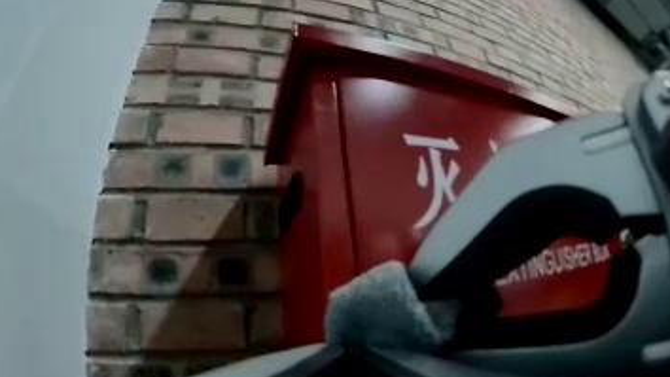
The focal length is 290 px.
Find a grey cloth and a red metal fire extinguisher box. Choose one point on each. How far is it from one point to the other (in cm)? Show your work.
Grey cloth: at (379, 307), depth ≈ 9.4 cm
Red metal fire extinguisher box: at (379, 133), depth ≈ 16.4 cm
Offset in the image plane ≈ 7.8 cm
Depth offset = 16.4 − 9.4 = 7.0 cm
Total distance = √(offset in the image plane² + depth offset²) = √(7.8² + 7.0²) = 10.5 cm
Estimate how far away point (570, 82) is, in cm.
80.9
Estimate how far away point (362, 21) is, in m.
0.52
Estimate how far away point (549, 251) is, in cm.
18.0
